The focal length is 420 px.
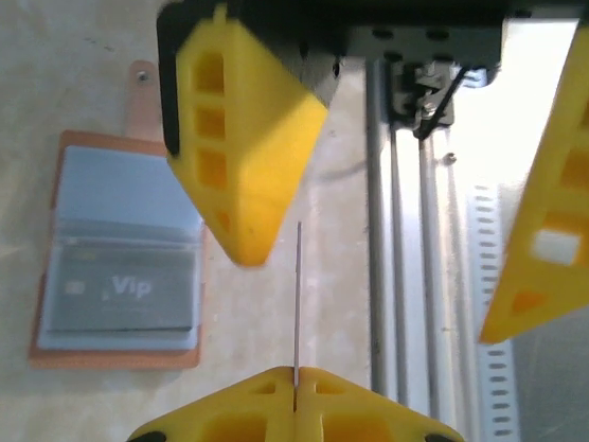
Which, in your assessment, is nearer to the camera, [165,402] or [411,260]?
[165,402]

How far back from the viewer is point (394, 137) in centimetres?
38.1

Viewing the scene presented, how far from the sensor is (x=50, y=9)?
1.022ft

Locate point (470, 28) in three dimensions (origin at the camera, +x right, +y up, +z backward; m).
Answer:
(0.046, 0.050, -0.110)

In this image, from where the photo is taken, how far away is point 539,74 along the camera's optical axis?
1.538 feet

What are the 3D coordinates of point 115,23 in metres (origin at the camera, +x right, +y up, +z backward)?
(-0.138, 0.152, -0.325)

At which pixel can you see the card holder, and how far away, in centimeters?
(119, 171), 29.2 centimeters

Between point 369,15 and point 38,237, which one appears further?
point 38,237

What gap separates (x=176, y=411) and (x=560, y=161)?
0.078 meters

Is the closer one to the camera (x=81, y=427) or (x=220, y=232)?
(x=220, y=232)

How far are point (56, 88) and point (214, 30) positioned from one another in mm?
255

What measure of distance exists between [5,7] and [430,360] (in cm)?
42.2

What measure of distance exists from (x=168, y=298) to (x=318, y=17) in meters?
0.208

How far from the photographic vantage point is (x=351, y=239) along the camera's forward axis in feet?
1.128

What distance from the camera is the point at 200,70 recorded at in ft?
0.348

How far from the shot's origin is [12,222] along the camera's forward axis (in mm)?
269

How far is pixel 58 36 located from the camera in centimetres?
30.8

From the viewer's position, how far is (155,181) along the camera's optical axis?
0.975 ft
